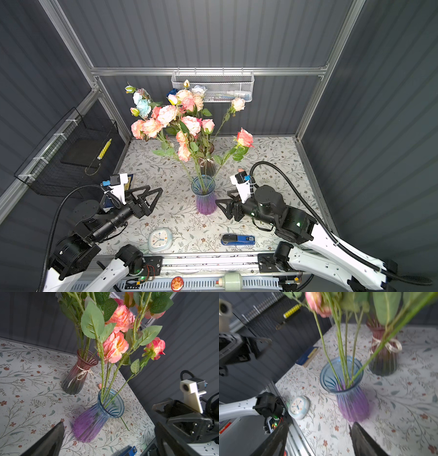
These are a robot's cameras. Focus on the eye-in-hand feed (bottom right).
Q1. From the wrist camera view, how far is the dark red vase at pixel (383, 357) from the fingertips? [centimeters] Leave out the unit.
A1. 33.3

